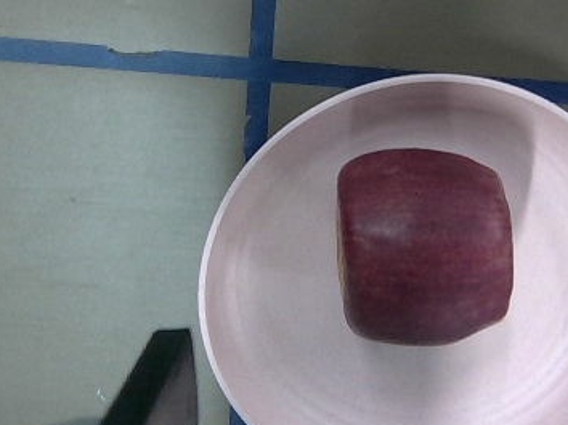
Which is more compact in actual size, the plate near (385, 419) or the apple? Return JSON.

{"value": "apple"}

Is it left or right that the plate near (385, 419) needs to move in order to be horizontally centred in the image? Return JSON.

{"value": "left"}

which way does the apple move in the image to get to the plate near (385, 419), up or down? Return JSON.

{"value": "down"}

